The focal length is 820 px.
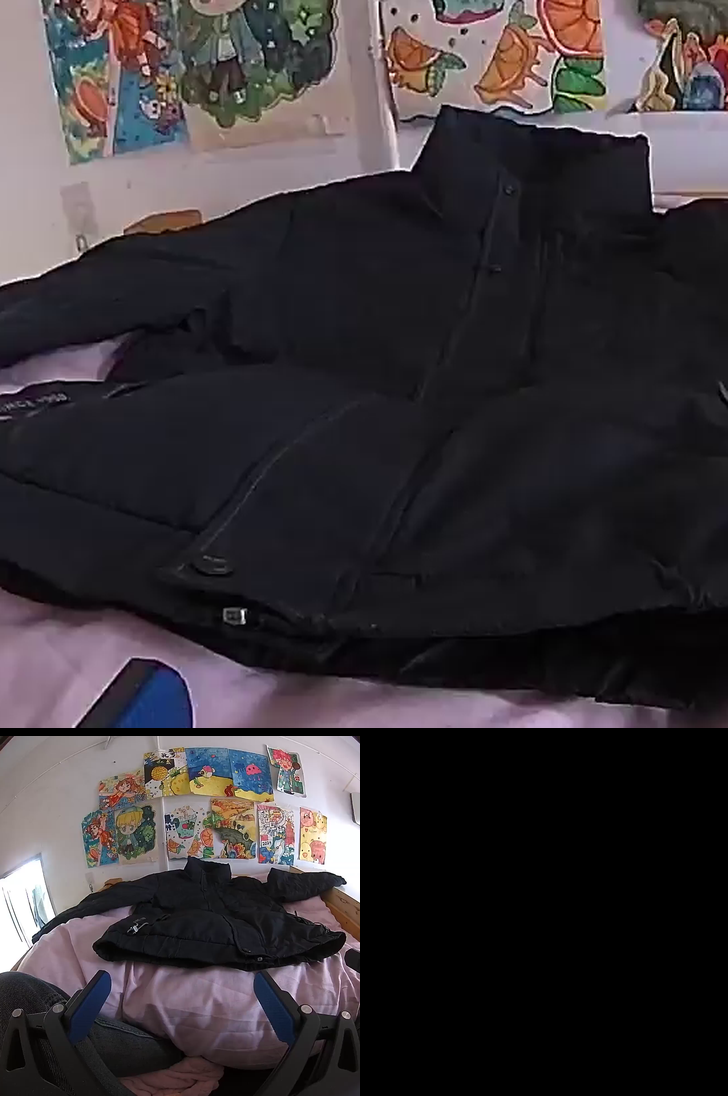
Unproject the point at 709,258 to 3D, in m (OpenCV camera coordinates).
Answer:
(0.250, -0.081, 0.554)

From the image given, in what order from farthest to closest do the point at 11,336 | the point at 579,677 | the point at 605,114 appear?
the point at 605,114 → the point at 11,336 → the point at 579,677

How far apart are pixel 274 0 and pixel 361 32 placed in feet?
0.402

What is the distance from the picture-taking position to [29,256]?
1.272 metres

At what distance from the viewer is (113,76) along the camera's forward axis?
3.421 feet

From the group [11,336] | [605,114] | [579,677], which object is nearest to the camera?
[579,677]

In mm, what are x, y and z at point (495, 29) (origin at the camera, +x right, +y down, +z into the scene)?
(124, -354, 796)

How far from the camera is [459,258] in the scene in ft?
2.034

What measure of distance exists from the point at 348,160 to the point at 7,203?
2.150 ft

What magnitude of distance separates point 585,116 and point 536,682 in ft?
2.327

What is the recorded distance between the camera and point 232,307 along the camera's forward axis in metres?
0.593

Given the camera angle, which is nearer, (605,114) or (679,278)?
(679,278)

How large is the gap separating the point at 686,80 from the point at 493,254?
32.0 cm

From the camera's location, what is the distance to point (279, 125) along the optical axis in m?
0.959

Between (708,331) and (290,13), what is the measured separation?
64.0 centimetres

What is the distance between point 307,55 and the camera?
2.968ft

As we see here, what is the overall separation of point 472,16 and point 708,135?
277 millimetres

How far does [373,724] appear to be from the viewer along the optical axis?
200 mm

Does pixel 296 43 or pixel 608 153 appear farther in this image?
pixel 296 43

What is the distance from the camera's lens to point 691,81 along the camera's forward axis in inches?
28.81

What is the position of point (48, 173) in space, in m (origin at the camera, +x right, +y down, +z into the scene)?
(-0.500, -0.296, 1.178)

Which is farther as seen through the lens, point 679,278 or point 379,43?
point 379,43

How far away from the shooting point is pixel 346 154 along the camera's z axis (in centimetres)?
93.7
